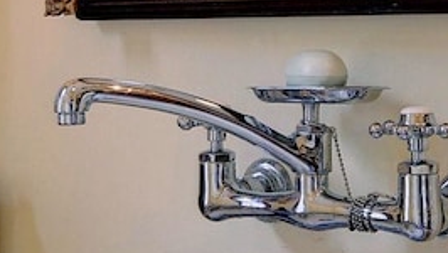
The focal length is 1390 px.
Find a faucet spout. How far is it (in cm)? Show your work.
Location: (186, 117)
Edges: (64, 86), (317, 161)
Size in pixels = √((317 − 64)² + (161 − 86)²) = 264 px
Real size ≈ 18.4 cm
Distance from the camera = focal length × real size / size in pixels = 1390 × 18.4 / 264 = 96.9 cm
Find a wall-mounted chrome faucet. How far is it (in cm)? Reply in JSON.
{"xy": [307, 157], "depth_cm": 100.7}
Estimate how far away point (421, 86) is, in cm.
103.0
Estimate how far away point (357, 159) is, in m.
1.067
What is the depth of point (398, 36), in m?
1.041
